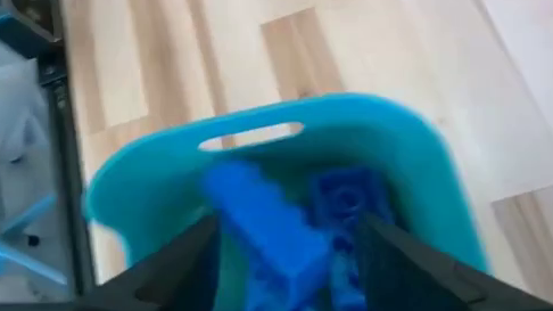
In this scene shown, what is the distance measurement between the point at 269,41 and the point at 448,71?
11.2cm

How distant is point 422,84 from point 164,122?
0.535 ft

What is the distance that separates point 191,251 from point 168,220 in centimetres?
12.3

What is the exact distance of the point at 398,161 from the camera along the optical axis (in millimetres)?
159

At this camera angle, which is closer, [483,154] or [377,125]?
[377,125]

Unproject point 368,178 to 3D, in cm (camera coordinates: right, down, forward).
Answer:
(4.1, 1.0, 16.9)

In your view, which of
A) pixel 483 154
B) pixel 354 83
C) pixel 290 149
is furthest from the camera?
pixel 354 83

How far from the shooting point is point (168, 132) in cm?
14.6

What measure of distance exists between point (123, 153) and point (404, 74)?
168 mm

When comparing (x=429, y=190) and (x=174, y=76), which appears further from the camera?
(x=174, y=76)

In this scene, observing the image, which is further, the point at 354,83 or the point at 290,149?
the point at 354,83

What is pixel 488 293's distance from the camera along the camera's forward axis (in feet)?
0.204

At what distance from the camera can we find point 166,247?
0.079m

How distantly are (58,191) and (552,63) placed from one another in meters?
0.311

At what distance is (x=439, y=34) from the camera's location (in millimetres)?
231

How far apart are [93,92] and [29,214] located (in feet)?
2.646

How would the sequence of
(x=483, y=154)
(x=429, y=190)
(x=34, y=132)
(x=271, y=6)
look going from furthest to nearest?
(x=34, y=132), (x=271, y=6), (x=483, y=154), (x=429, y=190)

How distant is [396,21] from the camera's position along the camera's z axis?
0.780 ft

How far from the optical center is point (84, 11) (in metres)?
0.277

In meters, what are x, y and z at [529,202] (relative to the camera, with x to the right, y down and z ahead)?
(0.132, 0.025, 0.198)

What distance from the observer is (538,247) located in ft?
0.629

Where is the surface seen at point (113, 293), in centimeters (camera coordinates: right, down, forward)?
(-2.7, 2.3, 5.9)

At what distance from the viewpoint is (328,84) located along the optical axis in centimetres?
23.2
